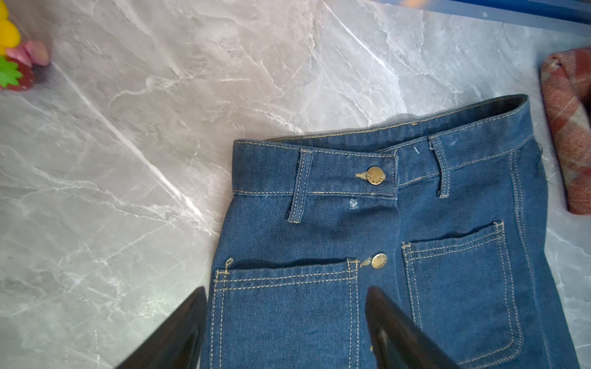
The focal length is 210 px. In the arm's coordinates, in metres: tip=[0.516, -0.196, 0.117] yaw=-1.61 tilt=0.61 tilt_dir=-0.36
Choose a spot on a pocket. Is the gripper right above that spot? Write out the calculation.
Pocket: at (458, 271)
Spot straight below the gripper: (263, 254)
Offset right in the picture ≈ 0.211 m
Offset up in the picture ≈ -0.027 m
Picture right, in the arm's axes = (cos(yaw), sin(yaw)) = (cos(-1.61), sin(-1.61)) = (-0.039, -0.999)
Picture up, in the arm's axes = (-sin(yaw), cos(yaw)) = (0.999, -0.039)
Move = offset right * picture right + offset up * picture up = 0.211 * (-0.039, -0.999) + (-0.027) * (0.999, -0.039) = (-0.035, -0.210) m
Goal = tip + move = (0.516, -0.196) + (-0.035, -0.210) = (0.481, -0.406) m
Length of the move = sqrt((-0.035)^2 + (-0.210)^2) = 0.213 m
Lined up (within 0.02 m)? 0.213 >= 0.02, so no
